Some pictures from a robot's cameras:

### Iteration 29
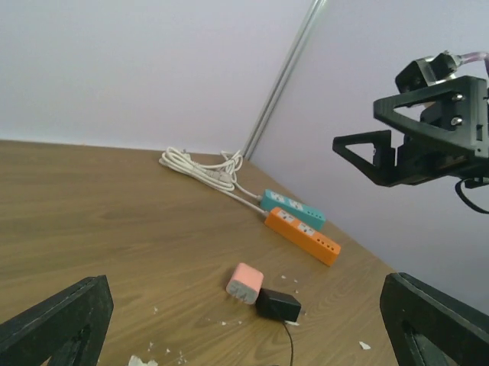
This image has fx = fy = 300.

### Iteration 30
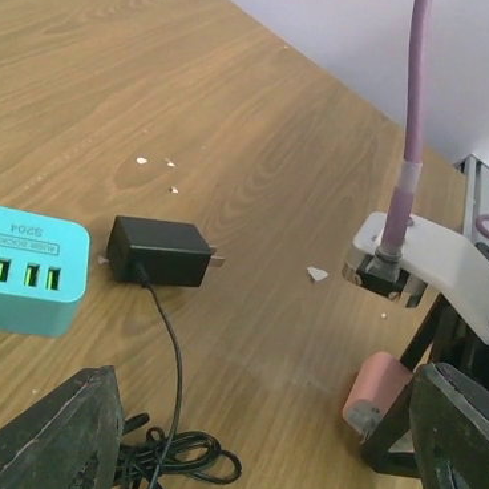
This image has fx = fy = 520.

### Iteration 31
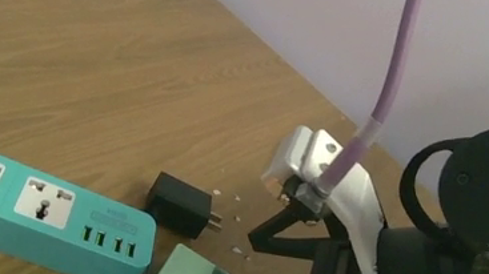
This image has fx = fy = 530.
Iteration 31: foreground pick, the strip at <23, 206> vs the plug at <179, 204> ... The strip.
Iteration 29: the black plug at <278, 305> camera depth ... 38 cm.
